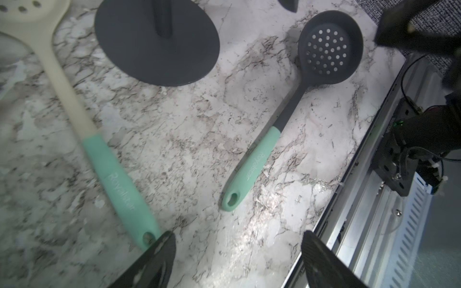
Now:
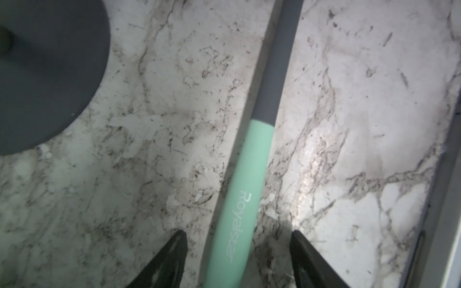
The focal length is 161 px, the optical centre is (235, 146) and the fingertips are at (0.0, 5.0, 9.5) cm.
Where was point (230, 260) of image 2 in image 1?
[247, 179]
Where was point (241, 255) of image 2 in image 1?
[253, 179]
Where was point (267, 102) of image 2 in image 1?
[280, 122]
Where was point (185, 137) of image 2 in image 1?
[237, 120]
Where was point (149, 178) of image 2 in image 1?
[214, 130]
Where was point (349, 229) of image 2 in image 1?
[297, 196]
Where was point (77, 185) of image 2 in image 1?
[175, 115]
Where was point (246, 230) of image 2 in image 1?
[258, 169]
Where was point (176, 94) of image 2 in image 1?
[238, 100]
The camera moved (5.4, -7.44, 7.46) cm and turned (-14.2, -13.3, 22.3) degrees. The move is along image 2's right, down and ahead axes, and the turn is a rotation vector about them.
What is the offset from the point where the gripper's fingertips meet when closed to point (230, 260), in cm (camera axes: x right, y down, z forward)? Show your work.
Same point in image 1: (247, 179)
Lens distortion: small
Without the rotation = (247, 179) rotated by (14.2, 13.3, -22.3) degrees = (289, 125)
Parallax in y = 125 - 260 = -135 px
Pixels from centre = 125 - 146 = -21 px
Depth = (focal length · move down - pixels from centre · move ahead) / parallax = (161 · (-7.44) - (-21) · 7.46) / (-135) = (-1197.84 - (-156.66)) / (-135) = -1041.18 / (-135) = 7.7 cm
Right of the camera ≈ -0.2 cm
Down from the camera ≈ 5.1 cm
From the fingertips = (right, down, depth) - fingertips = (-0.2, 5.1, 7.7) - (0.0, 5.0, 9.5) = (-0.2, 0.1, -1.8) cm
Between the fingers? yes
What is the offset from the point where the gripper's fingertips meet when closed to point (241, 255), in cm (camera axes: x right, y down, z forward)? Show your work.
Same point in image 1: (253, 179)
Lens distortion: small
Without the rotation = (253, 179) rotated by (14.2, 13.3, -22.3) degrees = (295, 123)
Parallax in y = 123 - 255 = -132 px
Pixels from centre = 123 - 146 = -23 px
Depth = (focal length · move down - pixels from centre · move ahead) / parallax = (161 · (-7.44) - (-23) · 7.46) / (-132) = (-1197.84 - (-171.58)) / (-132) = -1026.26 / (-132) = 7.8 cm
Right of the camera ≈ 0.3 cm
Down from the camera ≈ 4.9 cm
From the fingertips = (right, down, depth) - fingertips = (0.3, 4.9, 7.8) - (0.0, 5.0, 9.5) = (0.3, -0.1, -1.7) cm
Between the fingers? yes
